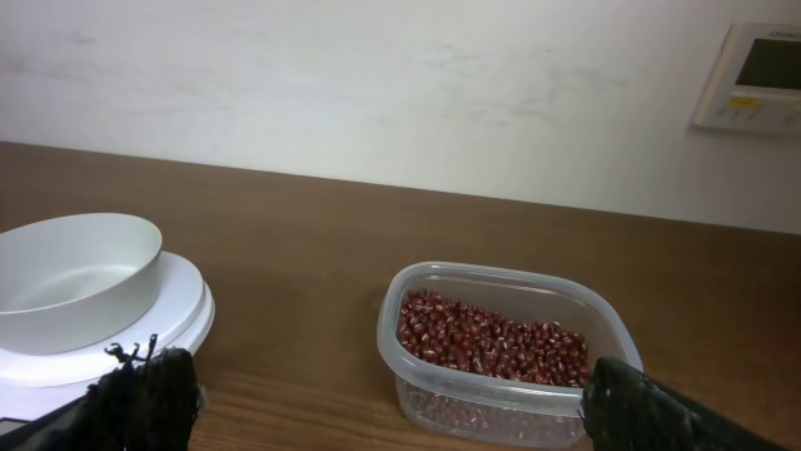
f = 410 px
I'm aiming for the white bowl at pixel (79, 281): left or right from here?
left

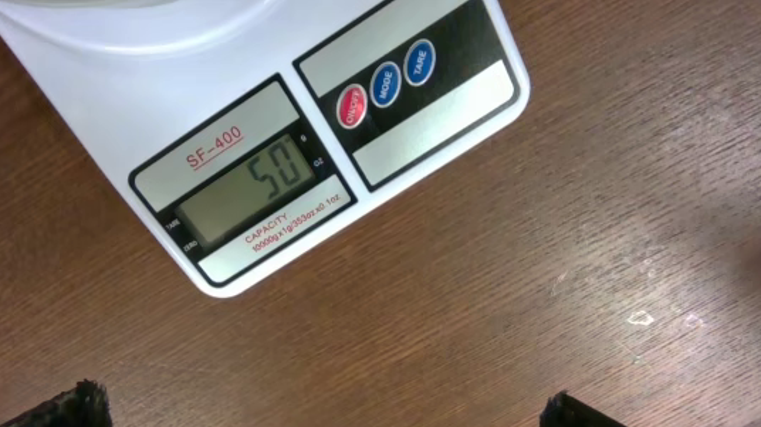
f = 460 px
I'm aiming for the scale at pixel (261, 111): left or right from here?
left

